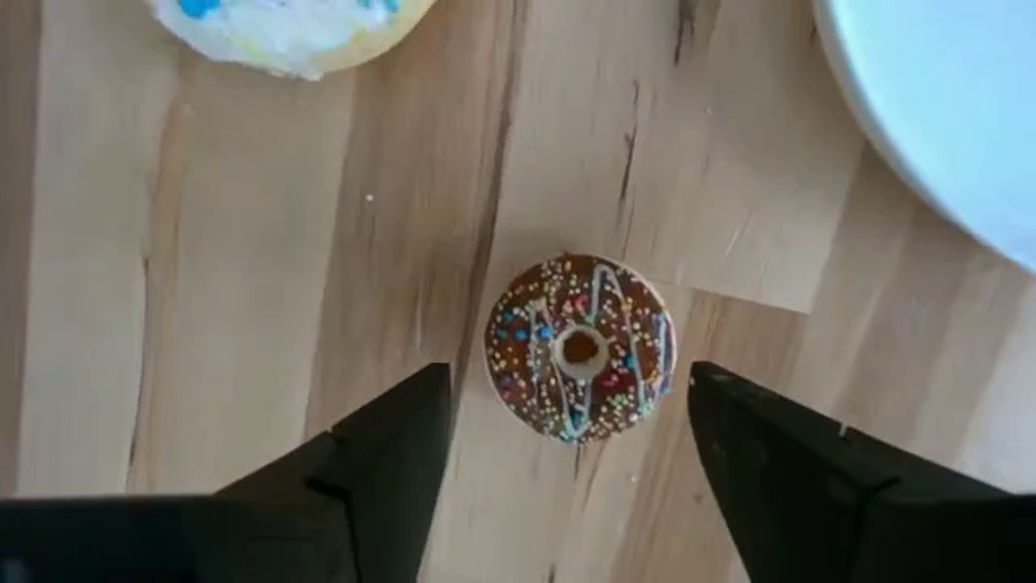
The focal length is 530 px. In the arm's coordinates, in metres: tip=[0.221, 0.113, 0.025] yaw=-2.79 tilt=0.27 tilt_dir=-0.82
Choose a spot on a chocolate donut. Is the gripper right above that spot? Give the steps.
Chocolate donut: pixel (580, 339)
Going straight down, the gripper lands at: (577, 360)
Offset right in the image ≈ 0.001 m
Offset up in the image ≈ 0.006 m
Image right, in the arm's axes = (cos(yaw), sin(yaw)) = (cos(-2.79), sin(-2.79)) = (-0.939, -0.344)
Image up, in the arm's axes = (-sin(yaw), cos(yaw)) = (0.344, -0.939)
Move = offset right · image right + offset up · image up = 0.001 · (-0.939, -0.344) + 0.006 · (0.344, -0.939) = (0.001, -0.006) m
New position = tip + move = (0.221, 0.113) + (0.001, -0.006) = (0.222, 0.107) m
Distance to move = √(0.001² + (-0.006)²) = 0.006 m
Lined up (within 0.02 m)? 0.006 < 0.02, so yes
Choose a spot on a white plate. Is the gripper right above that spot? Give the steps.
White plate: pixel (933, 57)
Going straight down, the gripper lands at: (577, 360)
Offset right in the image ≈ 0.084 m
Offset up in the image ≈ 0.072 m
Image right, in the arm's axes = (cos(yaw), sin(yaw)) = (cos(-2.79), sin(-2.79)) = (-0.939, -0.344)
Image up, in the arm's axes = (-sin(yaw), cos(yaw)) = (0.344, -0.939)
Move = offset right · image right + offset up · image up = 0.084 · (-0.939, -0.344) + 0.072 · (0.344, -0.939) = (-0.054, -0.097) m
New position = tip + move = (0.221, 0.113) + (-0.054, -0.097) = (0.167, 0.016) m
Distance to move = √((-0.054)² + (-0.097)²) = 0.111 m
Lined up (within 0.02 m)? 0.111 ≥ 0.02, so no
